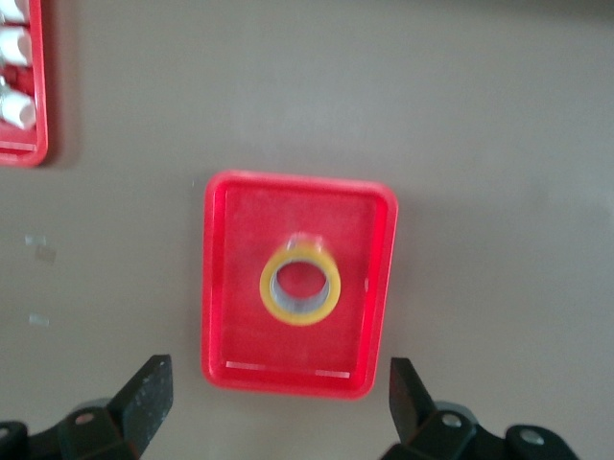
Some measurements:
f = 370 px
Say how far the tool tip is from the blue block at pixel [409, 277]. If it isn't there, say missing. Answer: missing
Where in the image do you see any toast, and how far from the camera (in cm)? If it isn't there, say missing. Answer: missing
